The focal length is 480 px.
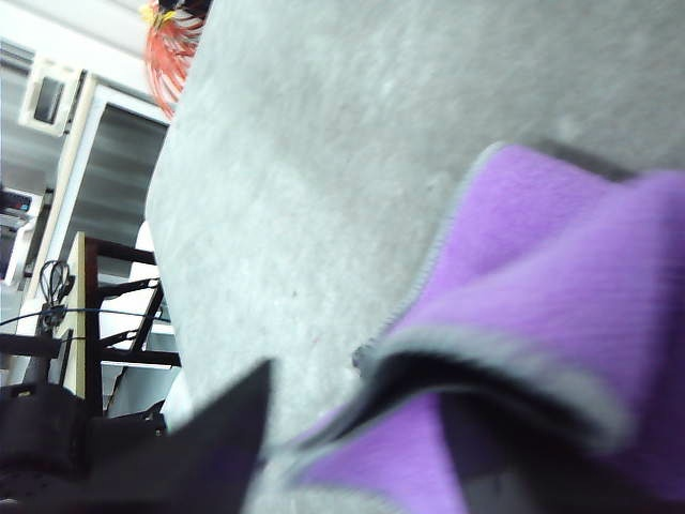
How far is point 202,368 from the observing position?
1.307 feet

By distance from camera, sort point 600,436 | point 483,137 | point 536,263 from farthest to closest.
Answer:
point 483,137 → point 536,263 → point 600,436

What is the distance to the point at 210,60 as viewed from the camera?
0.589 meters

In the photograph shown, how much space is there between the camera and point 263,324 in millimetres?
328

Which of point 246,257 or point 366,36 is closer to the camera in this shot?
point 366,36

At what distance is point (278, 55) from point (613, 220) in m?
0.354

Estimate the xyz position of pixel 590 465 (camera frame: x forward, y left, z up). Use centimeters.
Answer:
(7.5, -3.7, -3.2)

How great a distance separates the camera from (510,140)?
192 mm

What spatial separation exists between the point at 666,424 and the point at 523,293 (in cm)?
4.7

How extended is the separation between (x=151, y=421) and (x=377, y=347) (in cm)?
35.5

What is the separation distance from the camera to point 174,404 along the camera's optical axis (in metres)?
0.436

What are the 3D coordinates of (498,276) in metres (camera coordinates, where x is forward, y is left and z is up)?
(0.138, -0.042, -0.006)

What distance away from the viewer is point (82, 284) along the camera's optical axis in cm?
118.8

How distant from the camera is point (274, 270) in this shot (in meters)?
0.333

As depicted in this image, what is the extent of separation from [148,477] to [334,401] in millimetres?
181

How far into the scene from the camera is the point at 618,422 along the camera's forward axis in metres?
0.104

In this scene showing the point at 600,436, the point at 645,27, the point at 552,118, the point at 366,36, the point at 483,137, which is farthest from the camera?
the point at 366,36

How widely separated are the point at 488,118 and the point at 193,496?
0.178 m

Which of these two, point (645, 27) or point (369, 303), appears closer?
point (645, 27)

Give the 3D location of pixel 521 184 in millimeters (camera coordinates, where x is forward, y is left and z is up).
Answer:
(156, -54, 23)

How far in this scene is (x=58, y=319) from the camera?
3.936 feet

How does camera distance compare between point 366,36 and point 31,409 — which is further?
point 31,409

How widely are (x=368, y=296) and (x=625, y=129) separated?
0.436 ft
